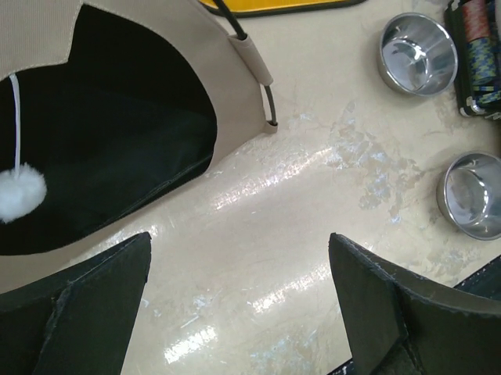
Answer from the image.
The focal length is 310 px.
1. Is the statement 'the pet tent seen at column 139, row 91 is to the right of the gripper, as the camera sees it' false or true? Answer in JSON.
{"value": "false"}
2. Which side of the pet tent do I nudge, left or right, so it ends up farther from the middle of the image? Answer in JSON.
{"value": "right"}
3. The white pom-pom lands on which side, right or left, if the image is flipped top-to-bottom? Answer in JSON.
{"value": "left"}
4. In the camera's view, which way, right or left, should the white pom-pom be pushed to move it away from the gripper? Answer in JSON.
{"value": "left"}
5. If the camera pans right, will the tan fabric seen at column 35, row 27 drift toward the middle of the frame? Answer in JSON.
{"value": "no"}
